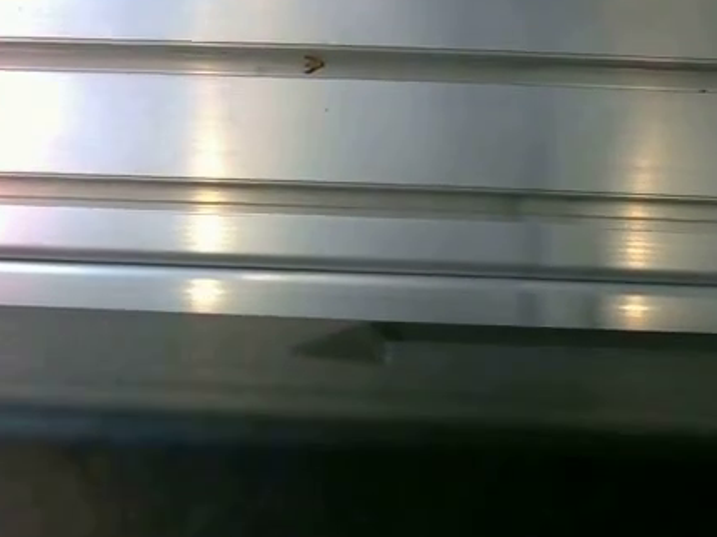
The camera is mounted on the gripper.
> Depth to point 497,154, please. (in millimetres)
199 millimeters
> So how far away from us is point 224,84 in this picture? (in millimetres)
202 millimeters
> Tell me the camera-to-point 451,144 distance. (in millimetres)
200 millimeters
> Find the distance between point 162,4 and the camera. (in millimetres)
200 millimeters
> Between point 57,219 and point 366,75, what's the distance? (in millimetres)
104 millimeters
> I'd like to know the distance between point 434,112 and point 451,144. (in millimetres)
11 millimeters
